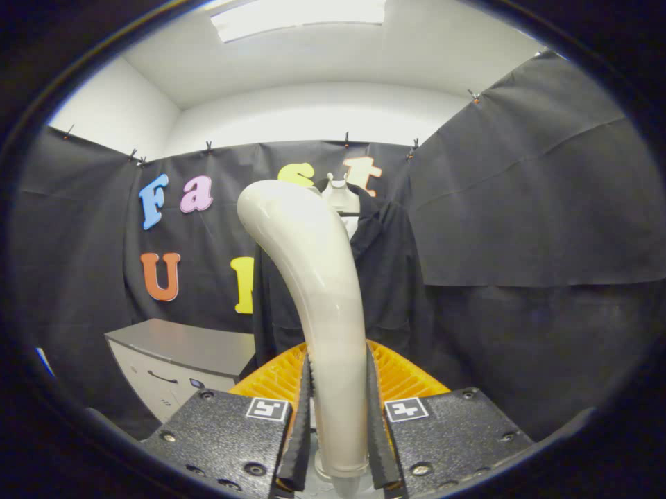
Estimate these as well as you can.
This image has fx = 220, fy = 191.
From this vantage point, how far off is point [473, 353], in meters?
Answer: 0.526m.
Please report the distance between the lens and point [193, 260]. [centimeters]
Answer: 89.0cm.
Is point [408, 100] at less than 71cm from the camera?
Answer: No.
